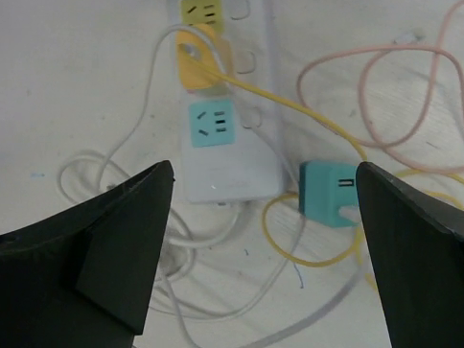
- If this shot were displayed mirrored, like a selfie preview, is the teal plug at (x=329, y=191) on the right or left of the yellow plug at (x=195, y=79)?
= left
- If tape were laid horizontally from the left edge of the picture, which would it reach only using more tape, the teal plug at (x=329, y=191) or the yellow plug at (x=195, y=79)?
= the teal plug
